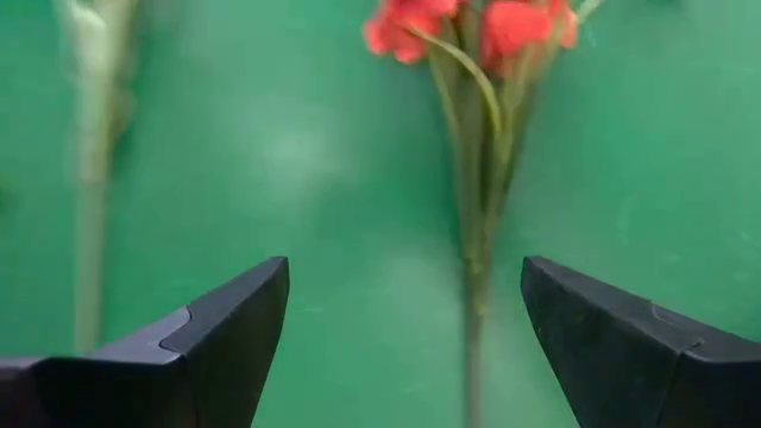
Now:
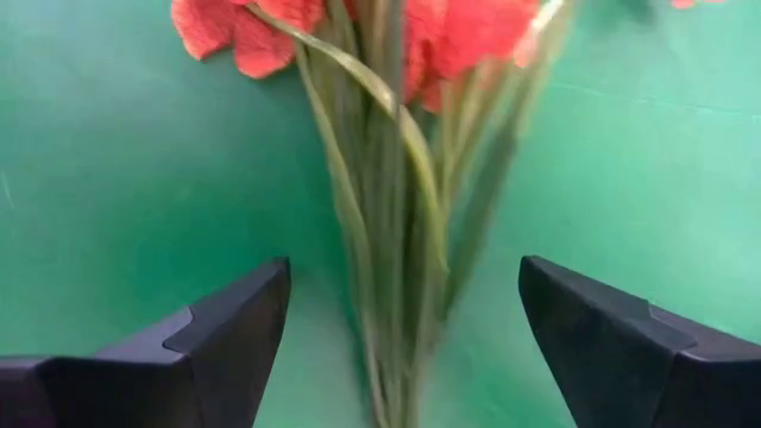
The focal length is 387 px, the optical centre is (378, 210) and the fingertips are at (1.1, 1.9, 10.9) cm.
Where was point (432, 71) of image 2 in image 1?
[498, 54]
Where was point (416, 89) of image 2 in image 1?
[489, 64]
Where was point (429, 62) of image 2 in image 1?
[496, 48]
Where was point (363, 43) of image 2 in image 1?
[462, 41]
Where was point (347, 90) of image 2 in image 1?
[457, 70]
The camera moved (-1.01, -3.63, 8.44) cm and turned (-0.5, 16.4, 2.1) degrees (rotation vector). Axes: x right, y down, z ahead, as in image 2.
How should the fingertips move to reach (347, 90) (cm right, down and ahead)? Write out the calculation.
Same point in image 1: (457, 70)
Lens distortion: small, but the parallax is too slight for a reliable depth
Depth by eye ≈ 10.0 cm
Right of the camera = (x − centre x) × depth ÷ focal length = (347 − 378) × 10.0 ÷ 387 = -0.8 cm
Down from the camera = (y − centre y) × depth ÷ focal length = (90 − 210) × 10.0 ÷ 387 = -3.1 cm
Offset = (right, down, depth) − fingertips = (-0.8, -3.1, 10.0) − (1.1, 1.9, 10.9) = (-1.9, -5.0, -0.9) cm
If I closed now, would that point be between the fingertips? no
